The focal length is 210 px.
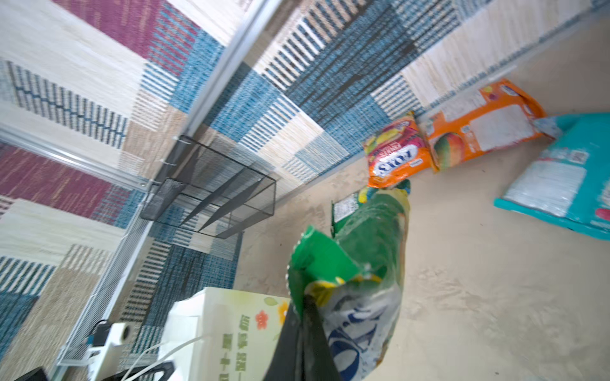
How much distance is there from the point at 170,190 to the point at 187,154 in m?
0.120

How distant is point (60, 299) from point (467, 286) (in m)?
0.956

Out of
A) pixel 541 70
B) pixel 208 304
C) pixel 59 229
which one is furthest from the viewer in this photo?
pixel 59 229

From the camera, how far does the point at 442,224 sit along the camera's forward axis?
366 millimetres

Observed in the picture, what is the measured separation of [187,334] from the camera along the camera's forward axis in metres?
0.313

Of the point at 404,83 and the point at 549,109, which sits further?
the point at 404,83

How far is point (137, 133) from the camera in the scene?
0.611m

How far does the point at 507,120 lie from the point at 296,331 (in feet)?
1.400

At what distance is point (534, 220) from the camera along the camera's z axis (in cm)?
28.4

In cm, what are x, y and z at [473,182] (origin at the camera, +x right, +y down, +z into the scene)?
(28.5, -0.8, 35.6)

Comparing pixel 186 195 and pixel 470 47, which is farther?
pixel 186 195

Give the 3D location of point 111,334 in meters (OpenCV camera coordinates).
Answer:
(-0.319, 0.230, 0.359)

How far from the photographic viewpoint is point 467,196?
355 mm

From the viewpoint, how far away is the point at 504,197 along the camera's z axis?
29.2 centimetres

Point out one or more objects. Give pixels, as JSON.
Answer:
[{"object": "green packet", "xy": [369, 264]}]

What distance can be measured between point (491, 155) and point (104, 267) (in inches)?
40.18

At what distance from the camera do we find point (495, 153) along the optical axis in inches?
13.75

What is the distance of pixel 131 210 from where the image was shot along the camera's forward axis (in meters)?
0.770
